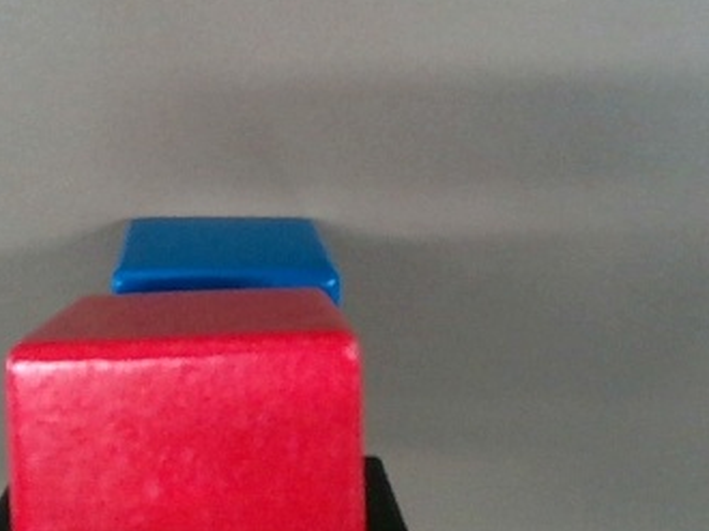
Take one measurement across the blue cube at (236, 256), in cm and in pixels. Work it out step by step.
Actual size ≈ 4.7 cm
Opposite edges: (120, 251), (331, 261)
Apparent size = √((331 - 120)² + (261 - 251)²) = 211 px
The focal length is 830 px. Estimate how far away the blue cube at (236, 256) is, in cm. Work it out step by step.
Depth = focal length × actual size / apparent size = 830 × 4.7 / 211 = 18.5 cm
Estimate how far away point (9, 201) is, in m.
0.213
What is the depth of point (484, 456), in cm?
24.0
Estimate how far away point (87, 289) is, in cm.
21.9
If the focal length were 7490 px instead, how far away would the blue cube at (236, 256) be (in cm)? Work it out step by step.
Depth = focal length × actual size / apparent size = 7490 × 4.7 / 211 = 166.8 cm
